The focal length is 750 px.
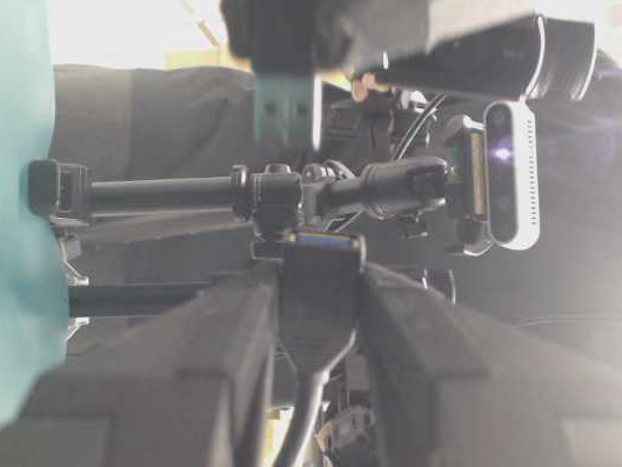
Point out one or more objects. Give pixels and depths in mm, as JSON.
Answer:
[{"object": "socket", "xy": [318, 282], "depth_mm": 158}]

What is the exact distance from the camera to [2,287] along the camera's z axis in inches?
16.59

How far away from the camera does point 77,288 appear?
488mm

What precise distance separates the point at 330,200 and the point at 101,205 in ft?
0.543

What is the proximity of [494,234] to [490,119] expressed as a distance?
71 millimetres

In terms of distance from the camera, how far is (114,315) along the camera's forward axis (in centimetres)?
48.5

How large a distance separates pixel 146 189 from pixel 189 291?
87 mm

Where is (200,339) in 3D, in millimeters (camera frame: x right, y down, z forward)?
(-14, 14, 96)

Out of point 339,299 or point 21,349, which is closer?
point 339,299

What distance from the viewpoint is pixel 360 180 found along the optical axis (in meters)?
0.538

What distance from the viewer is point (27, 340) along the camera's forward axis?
0.445m

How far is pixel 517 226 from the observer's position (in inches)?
17.65

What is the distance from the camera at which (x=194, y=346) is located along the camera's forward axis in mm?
93

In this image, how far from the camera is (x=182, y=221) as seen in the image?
672 millimetres

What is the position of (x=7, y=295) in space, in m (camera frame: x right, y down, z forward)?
(-0.175, 0.036, 0.425)

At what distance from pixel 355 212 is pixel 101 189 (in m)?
0.186

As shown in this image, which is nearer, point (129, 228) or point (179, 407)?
point (179, 407)

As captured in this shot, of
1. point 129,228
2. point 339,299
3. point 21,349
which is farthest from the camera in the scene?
point 129,228
